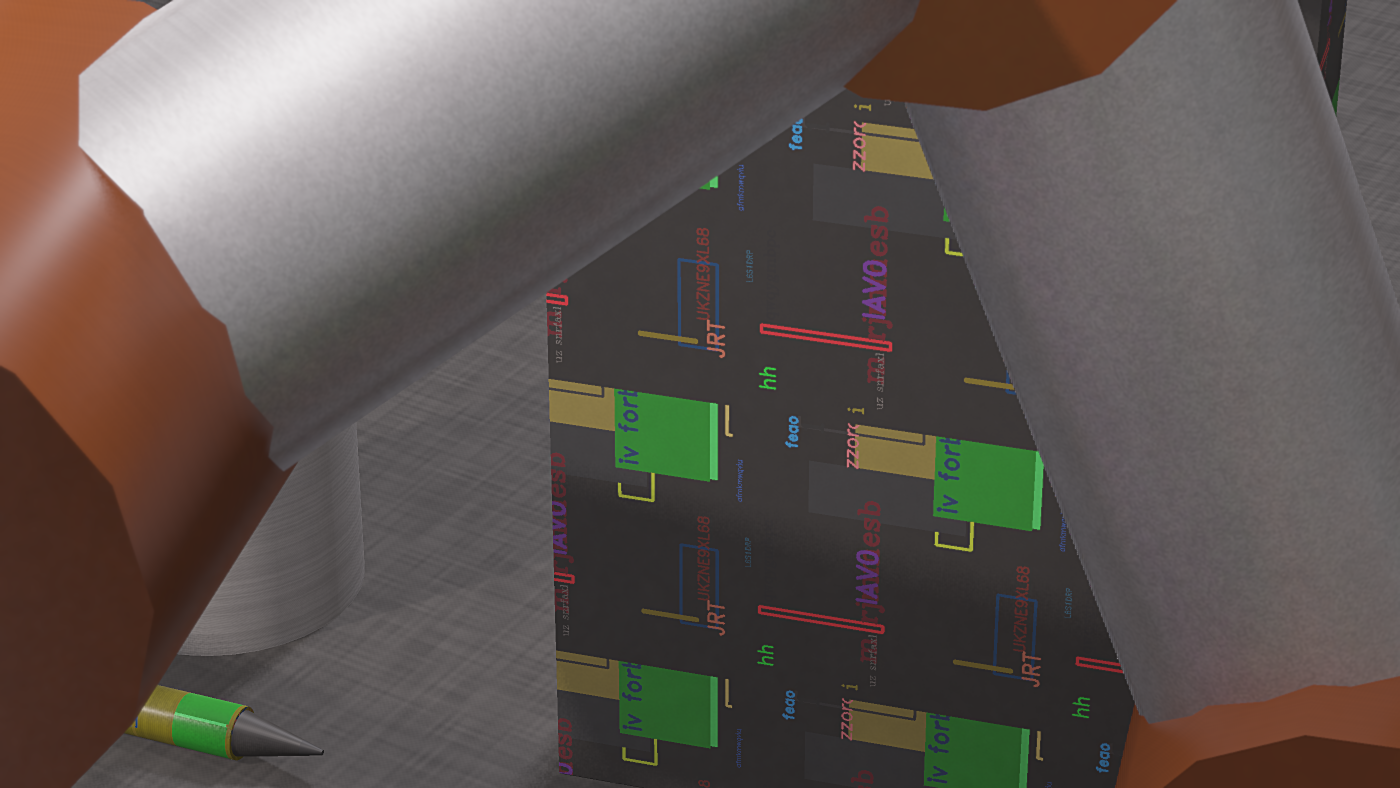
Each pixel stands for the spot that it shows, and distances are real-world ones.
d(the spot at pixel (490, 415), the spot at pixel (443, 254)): 0.523 m.
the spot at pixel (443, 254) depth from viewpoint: 0.662 m.
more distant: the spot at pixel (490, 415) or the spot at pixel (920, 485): The spot at pixel (490, 415).
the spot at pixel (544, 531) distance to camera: 1.124 m.
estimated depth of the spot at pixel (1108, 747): 0.959 m.
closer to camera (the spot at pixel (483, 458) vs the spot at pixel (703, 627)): The spot at pixel (703, 627).
